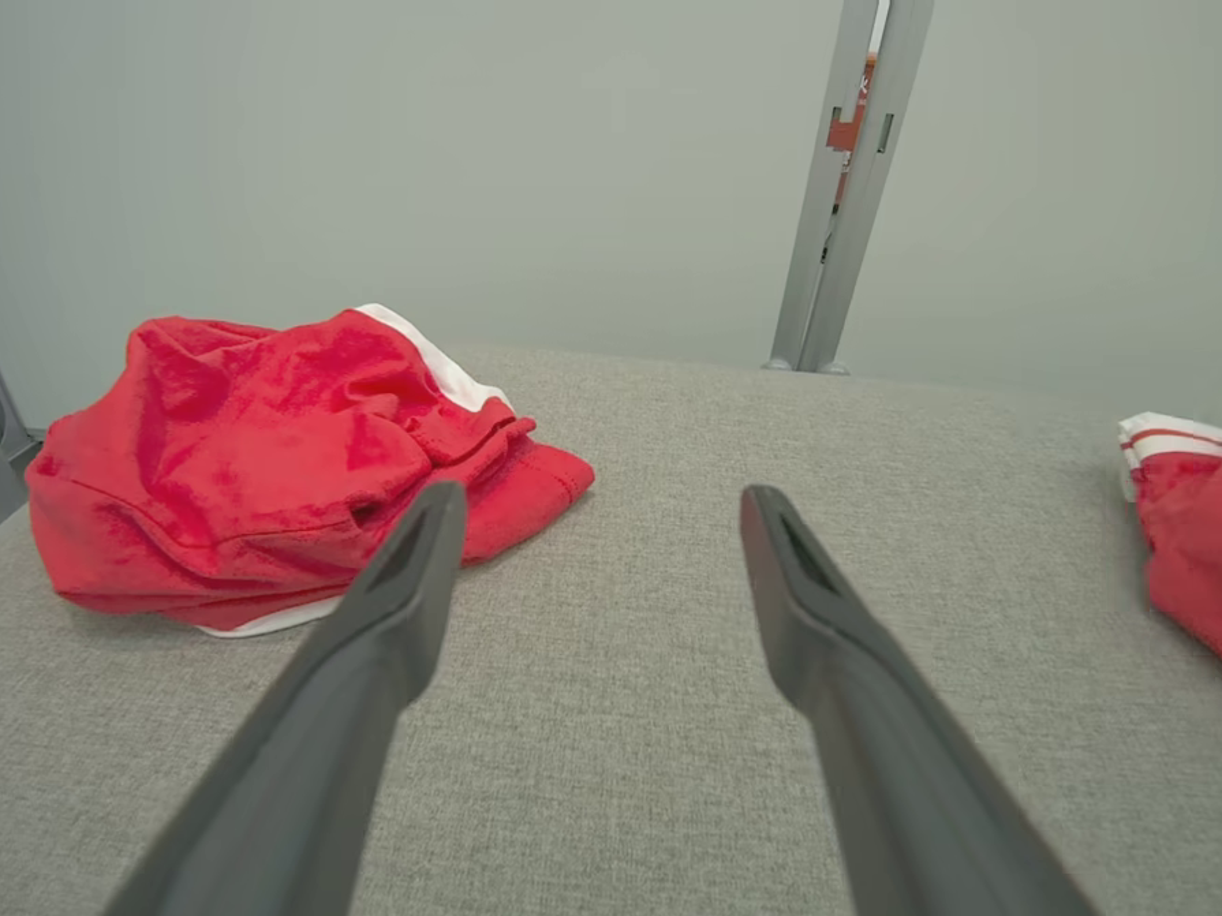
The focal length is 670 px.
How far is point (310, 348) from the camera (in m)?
0.320
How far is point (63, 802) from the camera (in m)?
0.184
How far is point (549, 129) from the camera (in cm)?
64.1
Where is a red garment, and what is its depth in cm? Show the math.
Pixel: (281, 451)
Edge pixels: (29, 489), (569, 452)
Span in pixels = sqrt((569 - 29)**2 + (489 - 452)**2) = 541 px
Actual span ~ 19.7 cm
Distance from the camera = focal length * actual span / span in pixels = 670 * 19.7 / 541 = 24.4 cm
